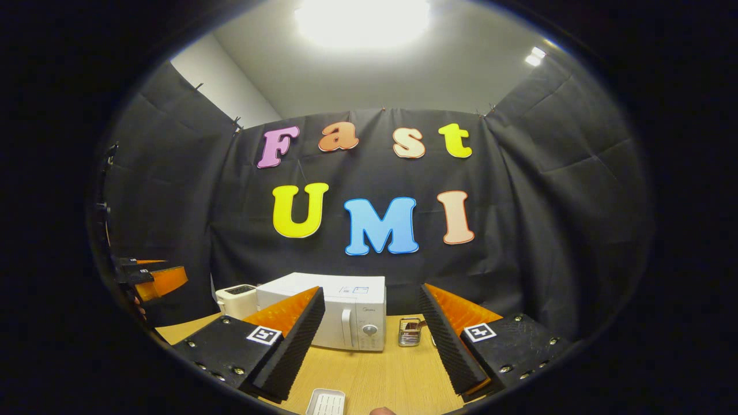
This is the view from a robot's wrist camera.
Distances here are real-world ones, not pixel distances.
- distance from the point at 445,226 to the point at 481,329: 865 mm.
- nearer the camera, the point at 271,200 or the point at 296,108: The point at 271,200.
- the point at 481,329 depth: 63 mm.
